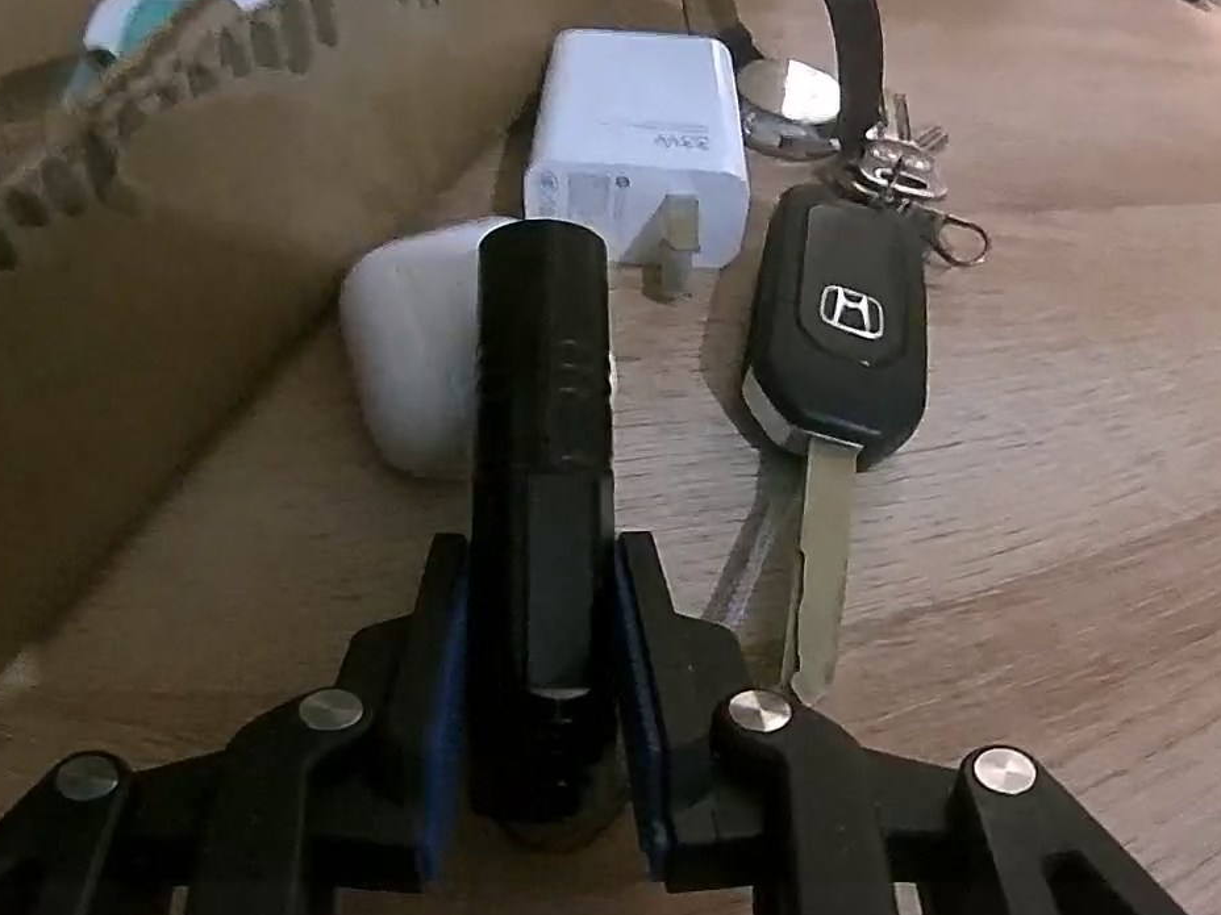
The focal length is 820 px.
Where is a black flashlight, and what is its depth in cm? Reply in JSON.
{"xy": [546, 379], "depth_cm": 11.9}
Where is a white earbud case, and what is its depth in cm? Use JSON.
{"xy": [408, 352], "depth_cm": 13.7}
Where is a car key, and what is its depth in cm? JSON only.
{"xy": [842, 339], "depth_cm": 14.0}
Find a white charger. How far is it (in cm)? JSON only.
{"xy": [638, 155], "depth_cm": 15.8}
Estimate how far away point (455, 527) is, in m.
0.137
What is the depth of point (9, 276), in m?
0.084
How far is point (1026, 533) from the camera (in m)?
0.131
